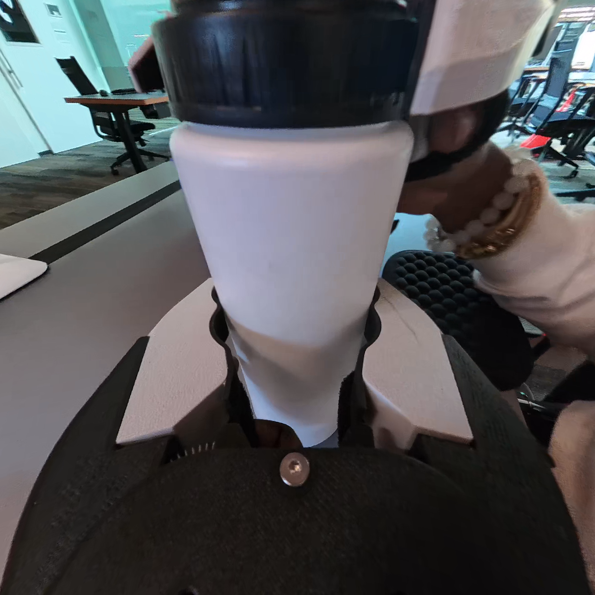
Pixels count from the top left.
Operator: Tell me if point <562, 64> is farther away than the white bottle @ <289, 231>. Write 1 for yes and 0 for no.
Robot: 1
Operator: Tell me how far it is between the white bottle @ <289, 231> and the grey table @ <96, 289>.
Robot: ~34.9 centimetres
Operator: Range to the grey table @ <96, 289>?
Robot: ~31.0 centimetres
Operator: Camera distance of point <466, 583>?
Robot: ~3.7 centimetres
